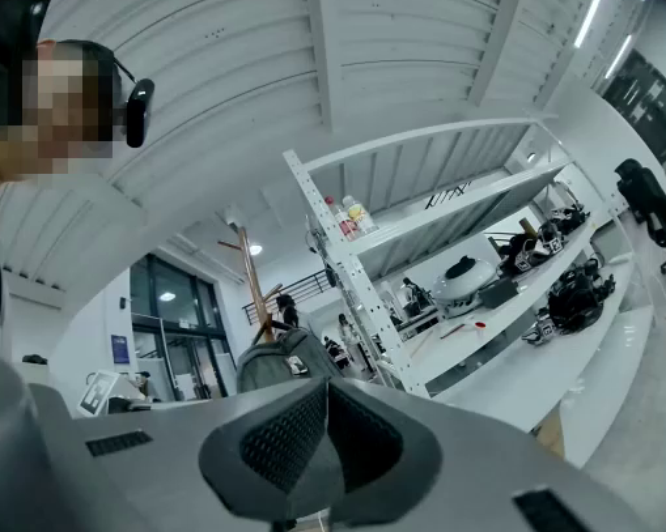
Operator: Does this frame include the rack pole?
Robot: Yes.
